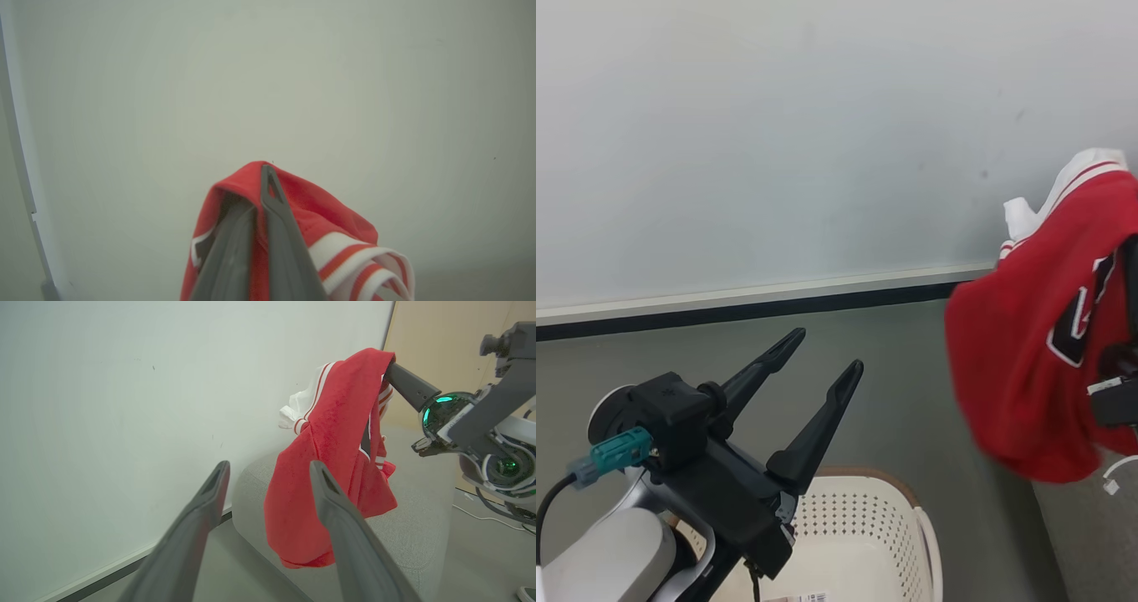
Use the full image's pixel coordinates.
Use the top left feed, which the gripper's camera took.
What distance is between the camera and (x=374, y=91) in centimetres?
48.3

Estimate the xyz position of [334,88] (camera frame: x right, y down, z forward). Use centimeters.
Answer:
(15.8, -19.0, 48.9)

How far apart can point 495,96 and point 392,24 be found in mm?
285

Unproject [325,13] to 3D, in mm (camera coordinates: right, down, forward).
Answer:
(132, -356, 460)

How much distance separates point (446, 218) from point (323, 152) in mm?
375

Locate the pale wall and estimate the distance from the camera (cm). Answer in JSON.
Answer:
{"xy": [268, 83], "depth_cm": 48.9}

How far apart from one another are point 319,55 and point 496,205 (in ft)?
1.870

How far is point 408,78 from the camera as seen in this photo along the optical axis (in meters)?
0.465

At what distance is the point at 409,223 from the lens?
533 millimetres

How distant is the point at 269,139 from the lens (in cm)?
51.0

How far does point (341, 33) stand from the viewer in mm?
466

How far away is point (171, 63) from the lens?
483 millimetres

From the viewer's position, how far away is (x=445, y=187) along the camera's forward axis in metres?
0.510

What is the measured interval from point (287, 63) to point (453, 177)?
0.503 metres

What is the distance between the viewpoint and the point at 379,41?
18.08 inches
